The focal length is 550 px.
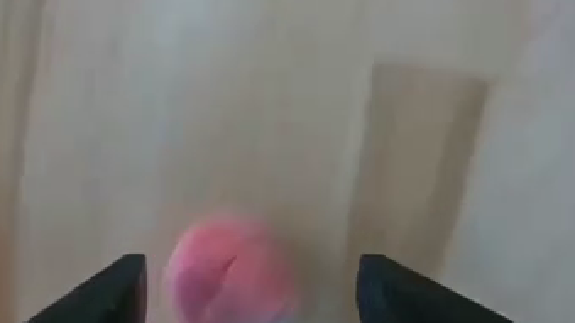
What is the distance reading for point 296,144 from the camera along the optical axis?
14.1 cm

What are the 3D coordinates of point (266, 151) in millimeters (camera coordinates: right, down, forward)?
(-6, -2, 139)

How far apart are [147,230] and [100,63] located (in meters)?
0.043

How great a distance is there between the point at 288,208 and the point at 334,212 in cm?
1.2

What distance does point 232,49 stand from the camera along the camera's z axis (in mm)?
139

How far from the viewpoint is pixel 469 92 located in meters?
0.151

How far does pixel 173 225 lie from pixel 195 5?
0.055 meters

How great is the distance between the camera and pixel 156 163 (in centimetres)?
13.4

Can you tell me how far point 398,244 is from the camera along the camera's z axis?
0.476 feet

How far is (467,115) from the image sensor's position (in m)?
0.151

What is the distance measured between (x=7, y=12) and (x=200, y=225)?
7.1 cm

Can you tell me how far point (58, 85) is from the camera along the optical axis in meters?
0.130

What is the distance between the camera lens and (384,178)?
14.5 cm

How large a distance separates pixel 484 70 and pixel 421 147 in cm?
2.7

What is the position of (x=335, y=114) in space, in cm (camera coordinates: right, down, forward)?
(1.2, -1.2, 14.3)

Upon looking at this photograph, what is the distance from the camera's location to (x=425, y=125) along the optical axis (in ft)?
0.485

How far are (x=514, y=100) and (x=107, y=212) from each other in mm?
110

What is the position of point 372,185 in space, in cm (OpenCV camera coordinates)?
(2.1, 0.6, 14.4)
